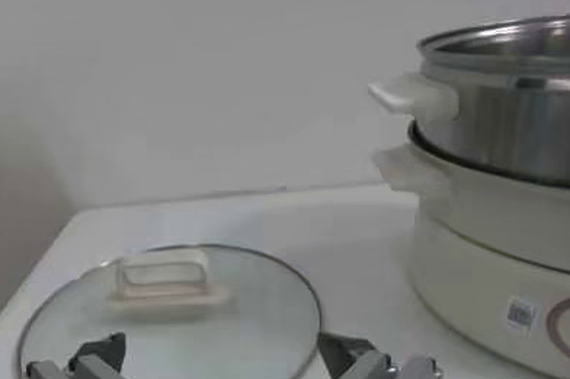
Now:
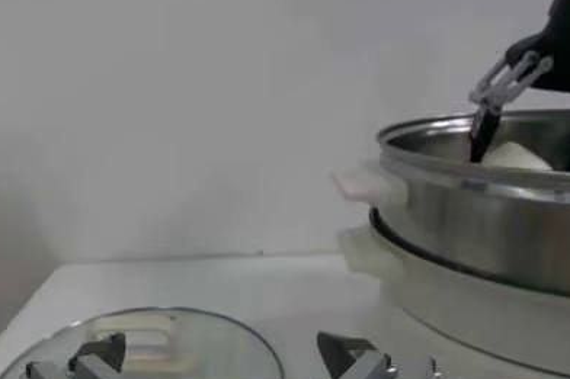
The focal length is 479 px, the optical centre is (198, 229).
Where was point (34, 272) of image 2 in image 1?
[53, 217]
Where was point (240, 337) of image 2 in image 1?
[270, 269]
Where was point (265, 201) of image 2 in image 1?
[287, 131]
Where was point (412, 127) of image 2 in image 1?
[456, 36]
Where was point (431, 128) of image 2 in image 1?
[477, 38]
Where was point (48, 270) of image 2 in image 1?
[67, 215]
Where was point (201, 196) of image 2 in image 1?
[220, 130]
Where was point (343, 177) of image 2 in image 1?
[382, 90]
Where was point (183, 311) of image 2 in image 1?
[216, 247]
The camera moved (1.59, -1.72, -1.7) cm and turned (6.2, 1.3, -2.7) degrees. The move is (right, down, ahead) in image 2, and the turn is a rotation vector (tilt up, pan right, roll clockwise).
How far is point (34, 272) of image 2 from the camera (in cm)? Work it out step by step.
In image 1: (53, 217)
Lens distortion: small
Without the rotation = (53, 217) rotated by (-6.2, -1.3, 2.7) degrees = (40, 262)
Disparity in y = 262 − 272 = -10 px
Pixels from centre = 262 − 229 = 33 px
Depth = (focal length × move down − pixels from centre × move ahead) ÷ disparity = (479 × (-1.72) − 33 × (-1.7)) ÷ (-10) = (-823.88 − (-56.1)) ÷ (-10) = -767.78 ÷ (-10) = 76.8 cm
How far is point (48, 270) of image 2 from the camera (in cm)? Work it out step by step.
In image 1: (67, 215)
Lens distortion: small
Without the rotation = (67, 215) rotated by (-6.2, -1.3, 2.7) degrees = (55, 260)
Disparity in y = 260 − 270 = -10 px
Pixels from centre = 260 − 229 = 31 px
Depth = (focal length × move down − pixels from centre × move ahead) ÷ disparity = (479 × (-1.72) − 31 × (-1.7)) ÷ (-10) = (-823.88 − (-52.7)) ÷ (-10) = -771.18 ÷ (-10) = 77.1 cm
